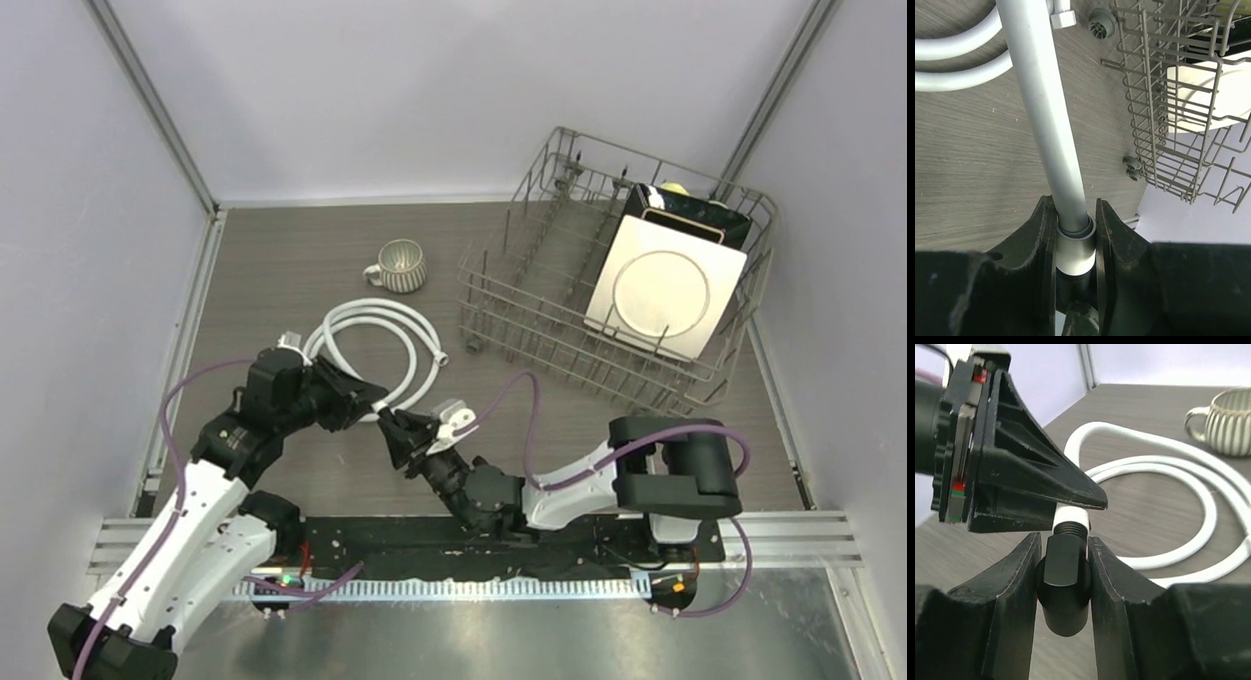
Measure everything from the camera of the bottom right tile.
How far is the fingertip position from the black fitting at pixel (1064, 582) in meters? 0.039 m
